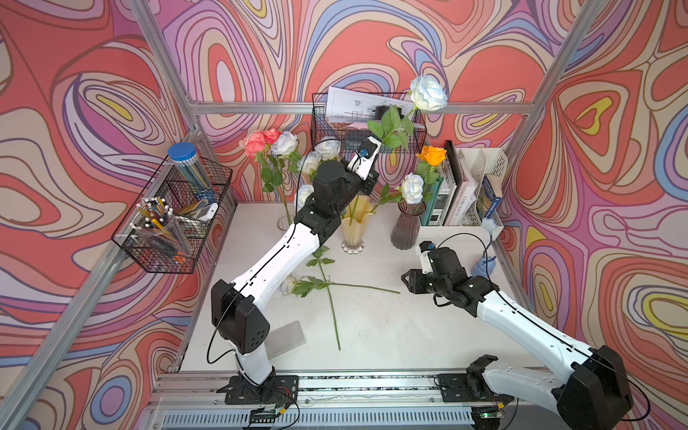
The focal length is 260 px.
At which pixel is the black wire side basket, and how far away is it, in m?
(166, 230), 0.627 m
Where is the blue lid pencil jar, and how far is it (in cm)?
(184, 156), 70.6 cm
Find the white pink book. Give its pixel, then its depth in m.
(468, 191), 0.924 m
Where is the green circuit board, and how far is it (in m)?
(261, 415), 0.734 m
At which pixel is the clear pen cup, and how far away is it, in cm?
(156, 225), 58.8 cm
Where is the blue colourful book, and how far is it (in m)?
(489, 199), 1.017 m
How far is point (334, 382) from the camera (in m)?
0.774
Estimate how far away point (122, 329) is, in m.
0.660
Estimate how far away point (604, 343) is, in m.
0.683
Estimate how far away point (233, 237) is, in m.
1.179
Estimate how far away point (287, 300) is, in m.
0.919
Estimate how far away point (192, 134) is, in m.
0.932
